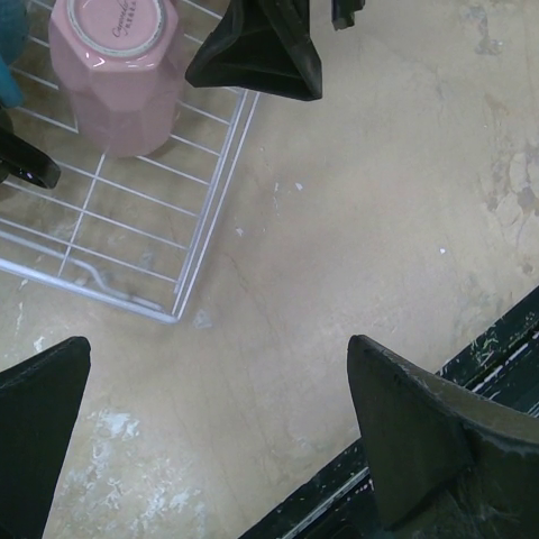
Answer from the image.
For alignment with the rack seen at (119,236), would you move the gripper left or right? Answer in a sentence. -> It's left for the rack.
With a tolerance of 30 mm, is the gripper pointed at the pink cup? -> no
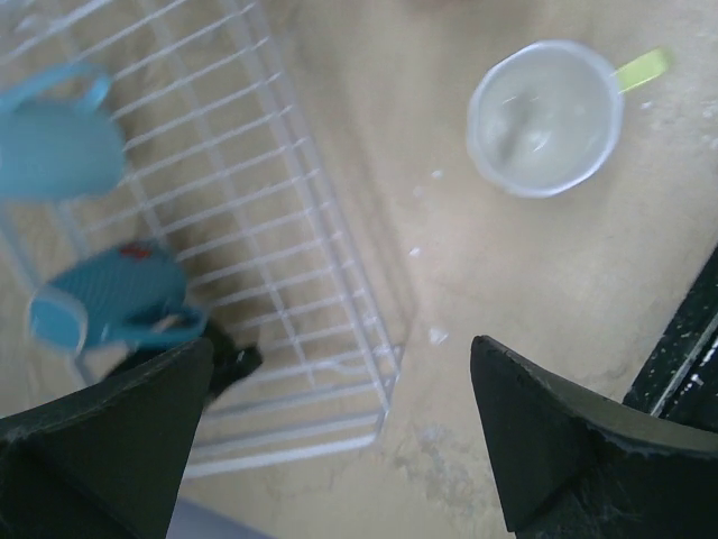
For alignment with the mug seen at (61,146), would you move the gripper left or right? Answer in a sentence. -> It's left for the mug seen at (61,146).
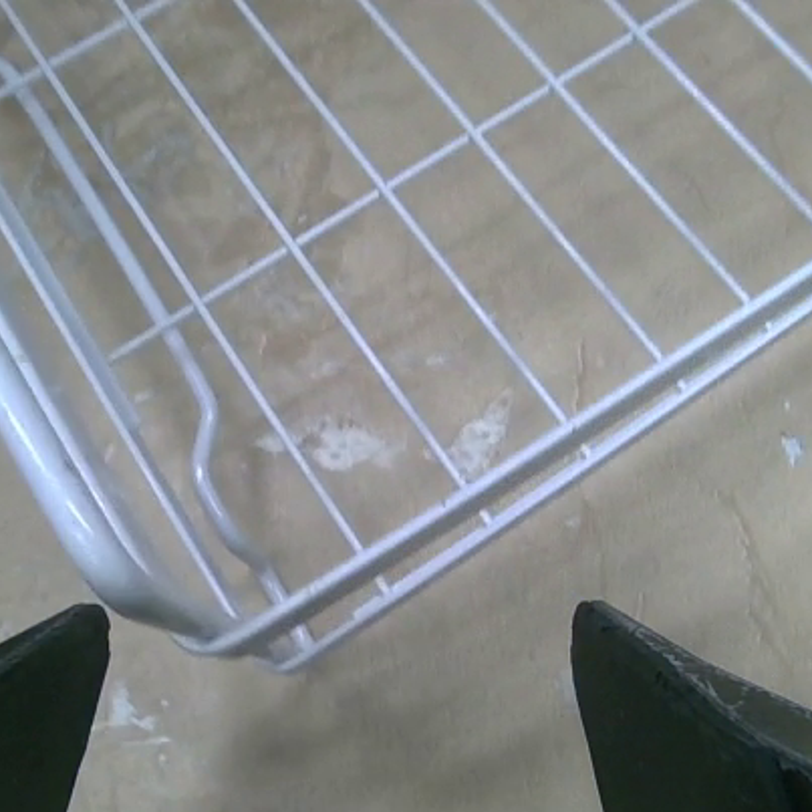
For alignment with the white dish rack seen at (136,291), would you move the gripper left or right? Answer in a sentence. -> It's left for the white dish rack.
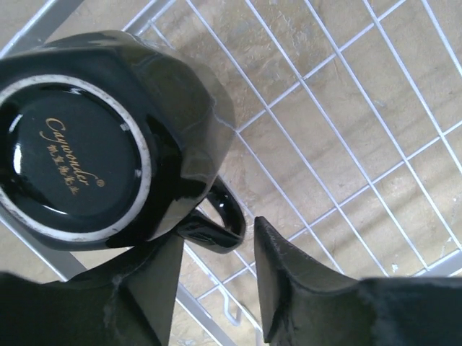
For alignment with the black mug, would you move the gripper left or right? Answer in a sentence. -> It's left for the black mug.
